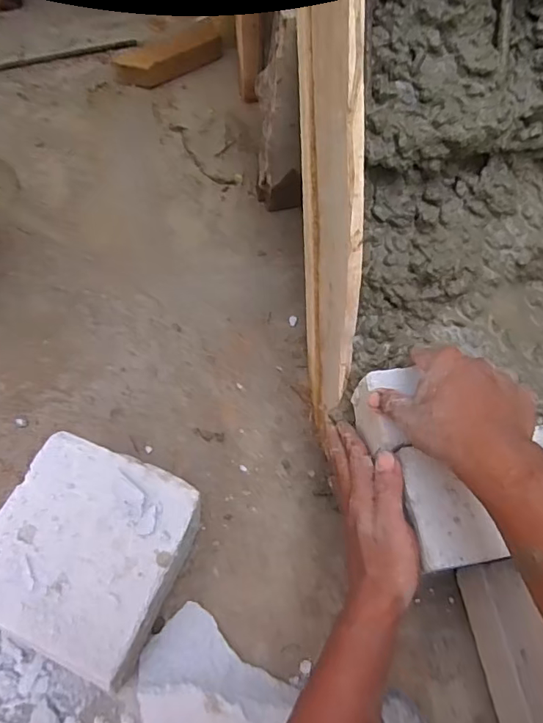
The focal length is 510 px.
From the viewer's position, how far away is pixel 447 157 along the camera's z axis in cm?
50.7

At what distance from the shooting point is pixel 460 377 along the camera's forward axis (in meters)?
0.37

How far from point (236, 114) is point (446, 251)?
58.7cm

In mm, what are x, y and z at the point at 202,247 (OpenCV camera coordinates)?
(-106, -177, 784)

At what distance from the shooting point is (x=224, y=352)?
2.314 feet

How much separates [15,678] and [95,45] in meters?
1.10

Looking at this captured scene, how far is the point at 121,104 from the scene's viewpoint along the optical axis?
0.92 metres

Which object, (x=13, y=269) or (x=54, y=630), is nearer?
(x=54, y=630)

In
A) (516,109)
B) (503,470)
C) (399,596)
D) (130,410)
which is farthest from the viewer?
(130,410)

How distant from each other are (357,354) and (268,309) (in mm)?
245

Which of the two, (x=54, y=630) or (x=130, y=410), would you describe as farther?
(x=130, y=410)

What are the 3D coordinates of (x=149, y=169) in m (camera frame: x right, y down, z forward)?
(-0.205, -0.322, 0.848)

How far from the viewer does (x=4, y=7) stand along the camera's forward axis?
103.9 cm

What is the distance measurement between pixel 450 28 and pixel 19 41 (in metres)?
0.91

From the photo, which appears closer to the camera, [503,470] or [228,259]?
[503,470]

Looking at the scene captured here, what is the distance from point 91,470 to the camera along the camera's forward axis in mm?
515

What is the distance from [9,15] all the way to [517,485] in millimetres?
1282

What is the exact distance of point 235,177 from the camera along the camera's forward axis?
2.828 feet

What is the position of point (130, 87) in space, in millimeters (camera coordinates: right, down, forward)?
(-261, -509, 940)

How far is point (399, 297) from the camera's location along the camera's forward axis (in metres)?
0.53

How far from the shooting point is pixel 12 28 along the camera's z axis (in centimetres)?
102.3

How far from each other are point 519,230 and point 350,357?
0.23 meters

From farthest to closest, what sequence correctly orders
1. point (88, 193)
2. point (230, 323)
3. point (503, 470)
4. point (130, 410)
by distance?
point (88, 193), point (230, 323), point (130, 410), point (503, 470)
